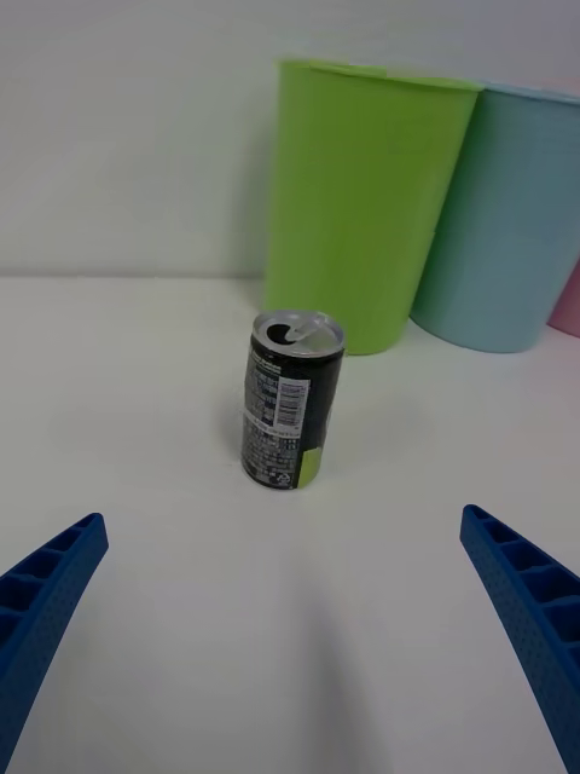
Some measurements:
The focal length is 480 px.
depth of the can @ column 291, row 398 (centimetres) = 25.7
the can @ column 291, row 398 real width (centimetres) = 5.1
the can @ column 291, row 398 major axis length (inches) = 4.3
